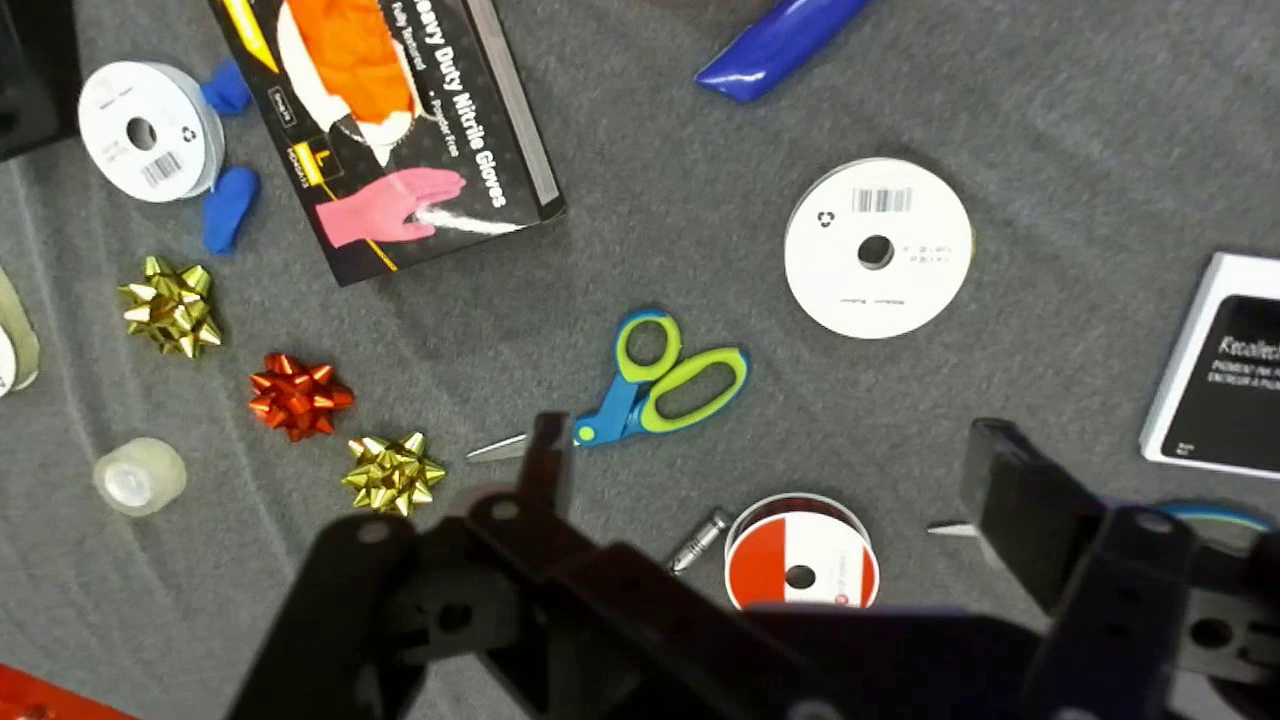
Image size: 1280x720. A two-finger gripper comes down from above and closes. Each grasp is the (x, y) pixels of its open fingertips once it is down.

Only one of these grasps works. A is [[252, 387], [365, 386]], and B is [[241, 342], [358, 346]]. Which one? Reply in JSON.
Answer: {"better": "A", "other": "slips"}

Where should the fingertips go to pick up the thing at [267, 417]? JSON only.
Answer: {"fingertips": [[315, 447], [322, 344]]}

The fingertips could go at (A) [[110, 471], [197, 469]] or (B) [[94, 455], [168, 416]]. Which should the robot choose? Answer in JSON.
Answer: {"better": "A", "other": "slips"}

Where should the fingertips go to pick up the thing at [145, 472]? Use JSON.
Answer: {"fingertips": [[120, 430], [185, 507]]}

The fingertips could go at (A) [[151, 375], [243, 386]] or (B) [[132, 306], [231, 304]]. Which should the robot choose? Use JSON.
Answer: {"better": "B", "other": "misses"}

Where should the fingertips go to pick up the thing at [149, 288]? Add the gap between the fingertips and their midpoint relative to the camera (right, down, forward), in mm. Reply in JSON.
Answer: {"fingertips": [[167, 242], [201, 363]], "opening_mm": 86, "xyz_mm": [-314, -40, 505]}

